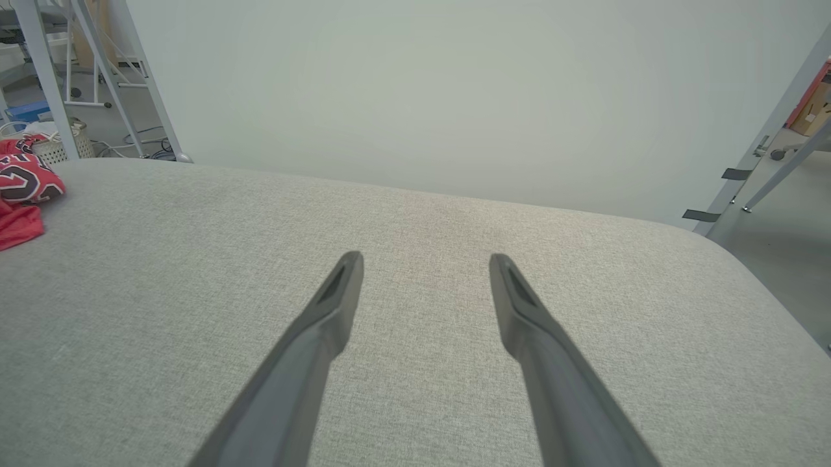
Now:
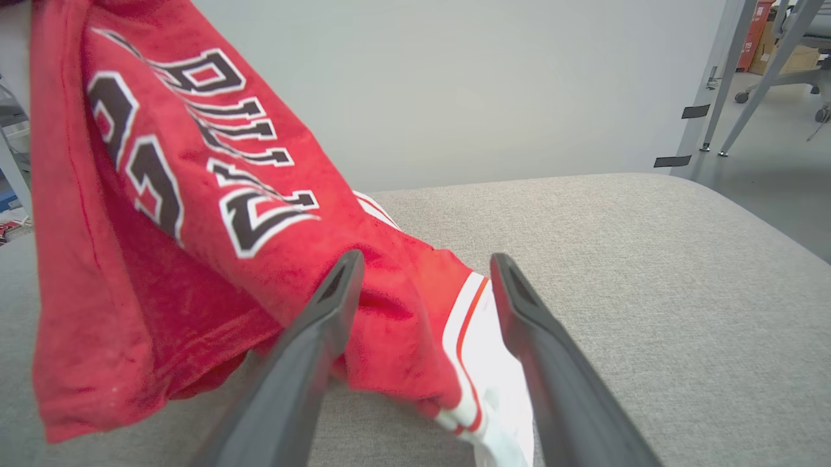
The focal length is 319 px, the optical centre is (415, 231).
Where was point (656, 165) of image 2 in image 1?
[684, 215]
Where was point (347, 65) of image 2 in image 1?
[409, 57]
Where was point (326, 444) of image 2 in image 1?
[366, 439]
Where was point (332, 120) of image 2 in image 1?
[381, 107]
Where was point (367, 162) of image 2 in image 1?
[406, 154]
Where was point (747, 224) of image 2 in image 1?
[764, 303]
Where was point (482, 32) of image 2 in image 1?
[550, 54]
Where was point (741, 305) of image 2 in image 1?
[745, 384]
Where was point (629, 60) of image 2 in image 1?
[686, 111]
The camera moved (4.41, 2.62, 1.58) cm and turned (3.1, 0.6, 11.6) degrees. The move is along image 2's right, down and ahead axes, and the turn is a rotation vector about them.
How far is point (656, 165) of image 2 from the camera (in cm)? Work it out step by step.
Same point in image 1: (684, 215)
Lens distortion: small
With the camera's turn undone = (684, 215) rotated by (-3.1, -0.6, -11.6) degrees = (670, 180)
Disparity in y = 180 - 165 = 15 px
Pixels from centre = 180 - 231 = -51 px
Depth = (focal length * move down - pixels from centre * move ahead) / disparity = (319 * 2.62 - (-51) * 1.58) / 15 = (835.78 - (-80.58)) / 15 = 916.36 / 15 = 61.1 cm
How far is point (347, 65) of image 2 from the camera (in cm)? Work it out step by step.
Same point in image 1: (409, 57)
Lens distortion: small
With the camera's turn undone = (409, 57) rotated by (-3.1, -0.6, -11.6) degrees = (374, 83)
Disparity in x = 374 - 347 = 27 px
Pixels from centre = 374 - 415 = -41 px
Depth = (focal length * move right - pixels from centre * move ahead) / disparity = (319 * 4.41 - (-41) * 1.58) / 27 = (1406.79 - (-64.78)) / 27 = 1471.57 / 27 = 54.5 cm
